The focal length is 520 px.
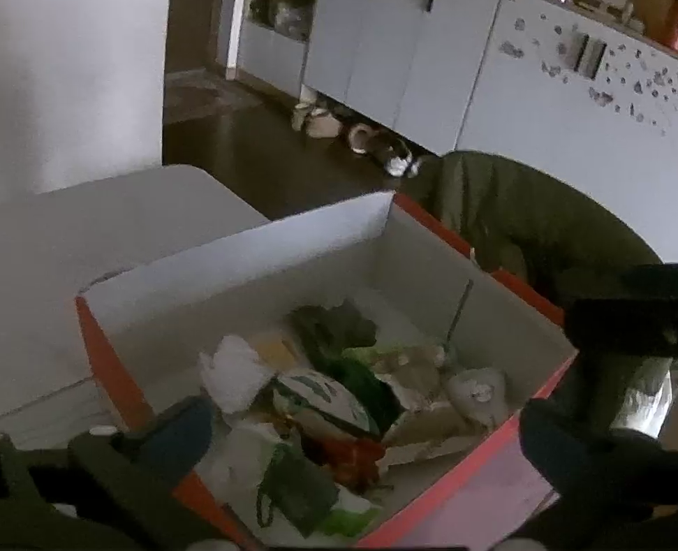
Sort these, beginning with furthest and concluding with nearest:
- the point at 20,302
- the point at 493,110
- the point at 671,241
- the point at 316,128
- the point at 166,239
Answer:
the point at 316,128, the point at 493,110, the point at 671,241, the point at 166,239, the point at 20,302

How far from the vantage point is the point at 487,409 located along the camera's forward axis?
0.382 meters

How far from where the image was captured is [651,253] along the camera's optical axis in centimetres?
61.5

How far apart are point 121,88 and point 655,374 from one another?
1291 millimetres

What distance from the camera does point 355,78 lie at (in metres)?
2.326

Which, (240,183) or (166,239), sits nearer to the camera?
(166,239)

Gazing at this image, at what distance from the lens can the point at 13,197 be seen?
1129 millimetres

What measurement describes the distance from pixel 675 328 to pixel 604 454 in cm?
7.7

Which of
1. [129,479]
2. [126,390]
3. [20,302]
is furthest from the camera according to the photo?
[20,302]

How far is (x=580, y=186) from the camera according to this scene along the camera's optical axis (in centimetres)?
171.9

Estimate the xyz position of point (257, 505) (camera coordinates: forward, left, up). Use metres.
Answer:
(0.292, 0.051, -0.138)

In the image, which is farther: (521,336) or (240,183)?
(240,183)

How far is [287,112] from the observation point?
8.842 feet

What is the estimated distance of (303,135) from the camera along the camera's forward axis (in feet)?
8.275

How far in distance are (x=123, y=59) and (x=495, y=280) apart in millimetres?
1136

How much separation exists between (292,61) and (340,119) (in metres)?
0.435

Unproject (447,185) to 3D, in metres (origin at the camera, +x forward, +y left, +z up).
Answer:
(0.774, -0.165, 0.137)

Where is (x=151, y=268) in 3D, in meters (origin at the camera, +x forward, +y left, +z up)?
(0.311, 0.117, 0.005)

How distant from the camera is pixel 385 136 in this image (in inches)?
93.54

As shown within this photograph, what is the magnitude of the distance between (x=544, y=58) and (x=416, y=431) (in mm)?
1712

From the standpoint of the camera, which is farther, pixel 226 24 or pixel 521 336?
pixel 226 24

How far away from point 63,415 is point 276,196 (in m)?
1.773

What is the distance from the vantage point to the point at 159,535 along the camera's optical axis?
6.4 cm
